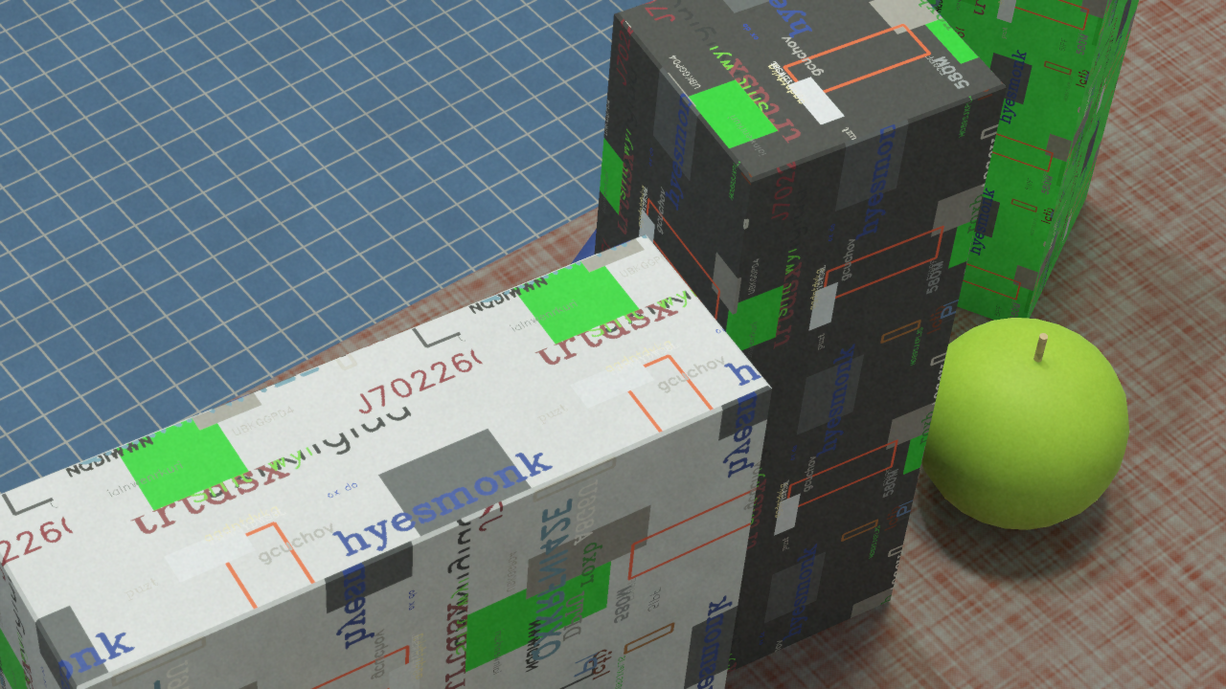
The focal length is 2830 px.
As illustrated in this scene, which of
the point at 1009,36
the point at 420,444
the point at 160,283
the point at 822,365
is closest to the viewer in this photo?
the point at 420,444

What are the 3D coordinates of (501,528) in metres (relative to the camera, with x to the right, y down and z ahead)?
(-0.024, 0.040, 0.611)

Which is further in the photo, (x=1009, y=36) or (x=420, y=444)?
(x=1009, y=36)

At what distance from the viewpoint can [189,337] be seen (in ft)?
5.81

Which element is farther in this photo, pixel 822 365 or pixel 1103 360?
pixel 1103 360

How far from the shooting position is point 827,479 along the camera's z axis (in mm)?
777

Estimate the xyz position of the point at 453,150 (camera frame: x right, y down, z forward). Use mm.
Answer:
(-107, -130, 1893)

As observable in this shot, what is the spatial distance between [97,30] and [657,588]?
4.471ft

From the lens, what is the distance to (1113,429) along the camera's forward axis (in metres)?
0.84

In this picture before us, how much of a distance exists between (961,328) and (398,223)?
961 mm

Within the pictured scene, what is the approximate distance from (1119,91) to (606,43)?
994 millimetres

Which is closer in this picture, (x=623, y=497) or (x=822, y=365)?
(x=623, y=497)

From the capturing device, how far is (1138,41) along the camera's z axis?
1020mm

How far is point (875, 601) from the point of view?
0.84 metres

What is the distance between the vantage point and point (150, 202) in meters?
1.84

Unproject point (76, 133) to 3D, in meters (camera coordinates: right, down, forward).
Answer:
(-0.358, -0.141, 1.882)

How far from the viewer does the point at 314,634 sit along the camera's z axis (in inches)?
23.62

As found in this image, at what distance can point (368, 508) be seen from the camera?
601 mm

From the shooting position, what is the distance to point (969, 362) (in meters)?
0.84

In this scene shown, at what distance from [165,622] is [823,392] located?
0.739 feet

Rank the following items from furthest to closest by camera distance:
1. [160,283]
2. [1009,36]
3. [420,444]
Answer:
[160,283] > [1009,36] > [420,444]

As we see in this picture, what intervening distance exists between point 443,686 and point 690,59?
164 mm
